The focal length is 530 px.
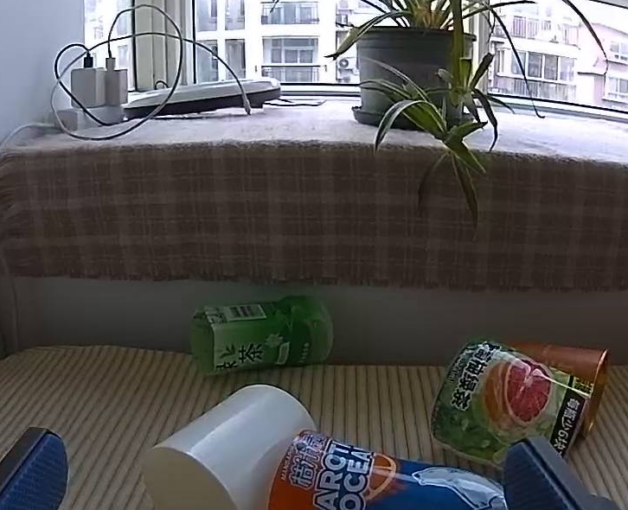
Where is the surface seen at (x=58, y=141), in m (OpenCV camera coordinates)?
(-0.264, -0.123, 0.503)

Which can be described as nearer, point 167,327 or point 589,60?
point 167,327

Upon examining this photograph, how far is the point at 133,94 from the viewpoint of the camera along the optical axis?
73.3 centimetres

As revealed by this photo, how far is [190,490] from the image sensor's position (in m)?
0.261

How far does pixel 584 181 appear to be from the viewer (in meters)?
0.456

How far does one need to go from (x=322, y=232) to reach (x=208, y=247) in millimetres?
106

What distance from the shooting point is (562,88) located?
117.3 cm

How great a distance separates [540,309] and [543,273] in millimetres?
38

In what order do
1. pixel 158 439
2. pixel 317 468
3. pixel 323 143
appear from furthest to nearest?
pixel 323 143, pixel 158 439, pixel 317 468

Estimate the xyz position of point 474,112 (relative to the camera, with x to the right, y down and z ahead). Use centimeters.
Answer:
(13.8, -12.3, 43.4)

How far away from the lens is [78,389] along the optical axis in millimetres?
415

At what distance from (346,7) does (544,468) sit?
1.225 metres

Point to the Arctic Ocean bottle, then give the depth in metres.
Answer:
(387, 509), 0.244 metres

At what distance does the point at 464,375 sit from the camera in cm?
32.9

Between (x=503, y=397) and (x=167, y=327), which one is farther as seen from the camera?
(x=167, y=327)

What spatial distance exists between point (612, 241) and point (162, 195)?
17.24 inches

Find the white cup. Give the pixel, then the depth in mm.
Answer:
(223, 466), 257 mm

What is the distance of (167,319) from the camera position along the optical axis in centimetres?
51.3

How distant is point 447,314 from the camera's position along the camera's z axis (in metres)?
0.504
